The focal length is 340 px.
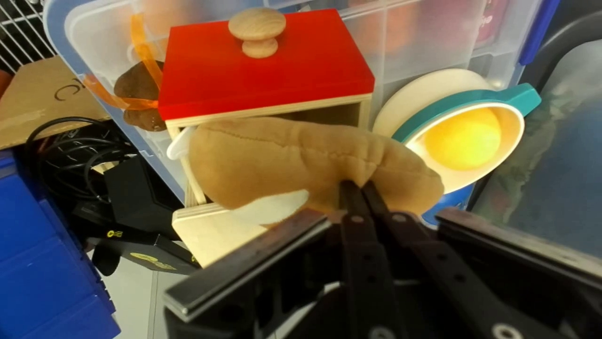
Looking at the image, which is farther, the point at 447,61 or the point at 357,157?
the point at 447,61

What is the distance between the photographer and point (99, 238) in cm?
56.4

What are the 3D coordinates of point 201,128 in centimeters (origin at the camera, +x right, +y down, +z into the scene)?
(-4.9, -2.1, 17.2)

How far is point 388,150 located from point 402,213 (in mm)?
40

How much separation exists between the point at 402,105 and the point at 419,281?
9.46 inches

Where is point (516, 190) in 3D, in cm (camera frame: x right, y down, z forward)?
(31.0, 3.0, 49.6)

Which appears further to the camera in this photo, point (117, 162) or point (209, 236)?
point (117, 162)

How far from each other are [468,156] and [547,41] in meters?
0.180

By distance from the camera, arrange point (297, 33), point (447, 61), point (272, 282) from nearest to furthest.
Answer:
point (272, 282), point (297, 33), point (447, 61)

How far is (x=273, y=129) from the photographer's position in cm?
16.4

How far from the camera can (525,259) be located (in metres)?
0.101

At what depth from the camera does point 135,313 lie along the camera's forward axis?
118.8 cm

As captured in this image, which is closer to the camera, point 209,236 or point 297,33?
point 297,33

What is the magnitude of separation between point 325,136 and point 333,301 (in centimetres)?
8.8

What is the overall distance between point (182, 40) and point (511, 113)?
0.268m

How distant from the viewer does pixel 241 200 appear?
0.575 feet

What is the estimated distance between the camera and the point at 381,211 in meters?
0.129

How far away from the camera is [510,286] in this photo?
0.351ft

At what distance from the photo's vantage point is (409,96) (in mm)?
309

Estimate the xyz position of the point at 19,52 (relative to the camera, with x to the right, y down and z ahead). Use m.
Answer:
(-0.465, -0.194, 0.573)

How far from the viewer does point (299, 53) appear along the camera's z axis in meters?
0.206

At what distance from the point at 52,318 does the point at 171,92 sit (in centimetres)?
48.1

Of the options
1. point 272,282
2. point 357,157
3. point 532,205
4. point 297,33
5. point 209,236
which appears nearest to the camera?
point 272,282
